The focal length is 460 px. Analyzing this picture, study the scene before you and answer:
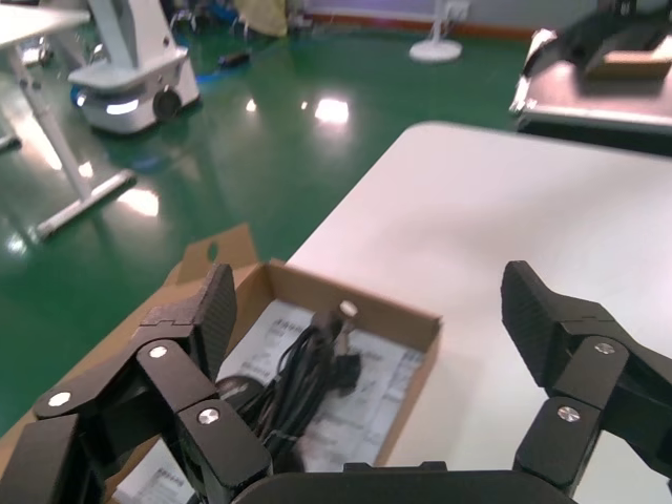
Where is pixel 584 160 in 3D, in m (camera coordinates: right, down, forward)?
(0.351, -0.130, 0.642)

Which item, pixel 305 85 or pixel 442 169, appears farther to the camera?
pixel 305 85

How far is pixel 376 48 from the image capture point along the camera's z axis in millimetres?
3552

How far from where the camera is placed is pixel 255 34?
385.0cm

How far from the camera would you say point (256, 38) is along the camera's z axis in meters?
3.749

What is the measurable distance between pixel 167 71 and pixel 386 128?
1334 mm

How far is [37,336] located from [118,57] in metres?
1.762

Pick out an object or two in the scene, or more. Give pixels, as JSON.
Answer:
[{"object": "box", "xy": [415, 363]}]

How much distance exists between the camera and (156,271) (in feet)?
5.804

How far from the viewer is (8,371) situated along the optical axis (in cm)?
144.0

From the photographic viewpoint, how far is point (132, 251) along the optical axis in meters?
1.850

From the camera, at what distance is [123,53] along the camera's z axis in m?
2.572

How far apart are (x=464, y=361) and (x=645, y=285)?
225 millimetres

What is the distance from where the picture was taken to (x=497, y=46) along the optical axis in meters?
3.579

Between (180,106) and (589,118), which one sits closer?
(589,118)

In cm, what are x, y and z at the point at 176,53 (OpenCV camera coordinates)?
(-94.4, -118.1, 271.6)

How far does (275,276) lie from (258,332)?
57 millimetres

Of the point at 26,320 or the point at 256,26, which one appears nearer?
the point at 26,320
